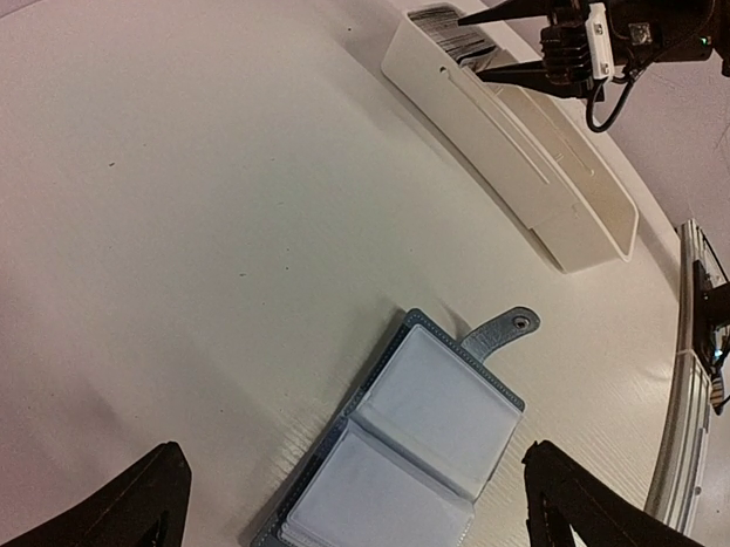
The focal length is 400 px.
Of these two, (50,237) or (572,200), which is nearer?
(50,237)

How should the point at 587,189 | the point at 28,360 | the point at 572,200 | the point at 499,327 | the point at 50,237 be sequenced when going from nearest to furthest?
the point at 28,360, the point at 50,237, the point at 499,327, the point at 572,200, the point at 587,189

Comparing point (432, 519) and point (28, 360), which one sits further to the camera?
point (432, 519)

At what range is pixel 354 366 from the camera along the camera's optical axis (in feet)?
0.695

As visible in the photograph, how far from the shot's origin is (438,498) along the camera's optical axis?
19.7 centimetres

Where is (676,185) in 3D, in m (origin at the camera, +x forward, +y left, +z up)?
(0.538, -0.543, 0.150)

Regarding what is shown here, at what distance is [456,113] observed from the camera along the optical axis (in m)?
0.296

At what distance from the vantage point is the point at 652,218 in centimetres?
49.7

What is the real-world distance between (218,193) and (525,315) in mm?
192

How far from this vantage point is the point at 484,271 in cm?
28.2

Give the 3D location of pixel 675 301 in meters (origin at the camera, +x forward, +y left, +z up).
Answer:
(0.446, -0.438, -0.041)

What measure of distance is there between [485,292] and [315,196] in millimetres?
134

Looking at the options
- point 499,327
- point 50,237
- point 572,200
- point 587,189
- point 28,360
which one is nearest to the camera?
point 28,360

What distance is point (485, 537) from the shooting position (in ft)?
0.675

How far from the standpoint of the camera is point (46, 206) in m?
0.164

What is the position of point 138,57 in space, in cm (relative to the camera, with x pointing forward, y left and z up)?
(22.0, 15.7, 15.0)

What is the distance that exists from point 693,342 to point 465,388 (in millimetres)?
430

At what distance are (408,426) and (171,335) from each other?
5.16 inches

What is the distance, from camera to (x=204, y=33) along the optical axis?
0.252m

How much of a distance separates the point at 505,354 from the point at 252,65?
0.907 feet

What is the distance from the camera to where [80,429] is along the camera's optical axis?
140 millimetres

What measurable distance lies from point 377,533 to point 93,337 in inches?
6.77
